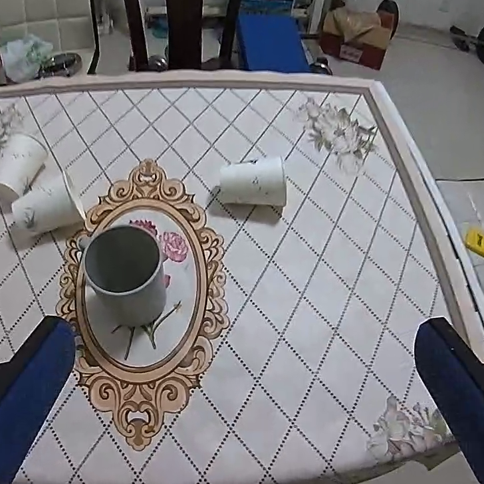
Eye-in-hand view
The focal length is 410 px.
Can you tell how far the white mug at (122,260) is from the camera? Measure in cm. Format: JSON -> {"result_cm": 43.8}
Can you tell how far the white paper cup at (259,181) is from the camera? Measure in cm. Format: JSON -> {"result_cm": 54.2}
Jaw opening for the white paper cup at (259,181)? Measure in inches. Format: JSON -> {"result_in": 2.2}
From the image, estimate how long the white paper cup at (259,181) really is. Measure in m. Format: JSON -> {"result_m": 0.088}
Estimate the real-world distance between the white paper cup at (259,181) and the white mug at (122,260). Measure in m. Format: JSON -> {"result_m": 0.208}
